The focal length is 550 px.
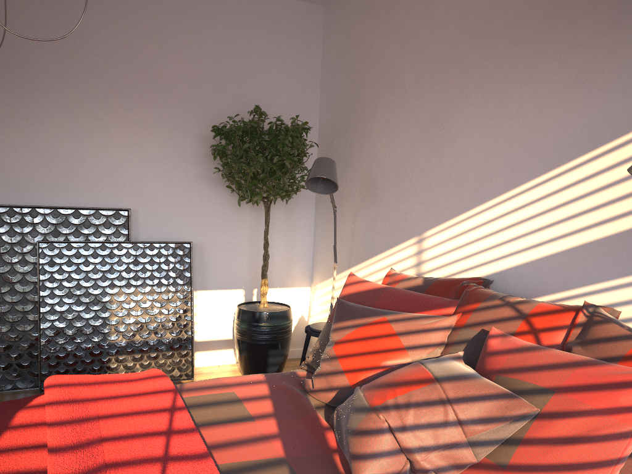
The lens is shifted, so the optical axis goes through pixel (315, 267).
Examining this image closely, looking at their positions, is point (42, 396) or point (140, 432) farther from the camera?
point (42, 396)

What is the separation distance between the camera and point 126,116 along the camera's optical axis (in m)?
3.89

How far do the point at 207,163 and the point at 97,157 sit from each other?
786 millimetres

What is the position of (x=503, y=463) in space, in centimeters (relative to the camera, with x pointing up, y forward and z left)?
(-57, 159, -55)

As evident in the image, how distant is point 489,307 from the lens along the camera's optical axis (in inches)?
91.8

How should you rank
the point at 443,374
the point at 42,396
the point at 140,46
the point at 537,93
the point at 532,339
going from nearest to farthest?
1. the point at 443,374
2. the point at 532,339
3. the point at 42,396
4. the point at 537,93
5. the point at 140,46

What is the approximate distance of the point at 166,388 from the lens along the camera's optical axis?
2076mm

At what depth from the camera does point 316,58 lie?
4443mm

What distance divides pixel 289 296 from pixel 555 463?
325 centimetres

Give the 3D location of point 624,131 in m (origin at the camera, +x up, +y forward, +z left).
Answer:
(0.52, 2.10, -1.18)

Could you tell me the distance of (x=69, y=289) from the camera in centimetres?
369

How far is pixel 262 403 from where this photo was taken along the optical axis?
2211 millimetres

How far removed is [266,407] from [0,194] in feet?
8.51

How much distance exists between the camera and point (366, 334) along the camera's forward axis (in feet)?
7.91

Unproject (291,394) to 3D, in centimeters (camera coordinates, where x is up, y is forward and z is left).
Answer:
(-54, 232, 11)

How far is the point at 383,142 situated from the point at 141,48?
1.85 m

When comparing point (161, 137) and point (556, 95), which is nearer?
point (556, 95)

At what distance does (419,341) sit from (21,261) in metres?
2.76

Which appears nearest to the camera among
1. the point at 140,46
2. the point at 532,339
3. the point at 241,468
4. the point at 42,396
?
the point at 241,468

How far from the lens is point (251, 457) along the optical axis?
1771 millimetres

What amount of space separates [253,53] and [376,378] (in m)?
2.97

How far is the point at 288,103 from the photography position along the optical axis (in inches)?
173

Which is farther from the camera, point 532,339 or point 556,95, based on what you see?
point 556,95
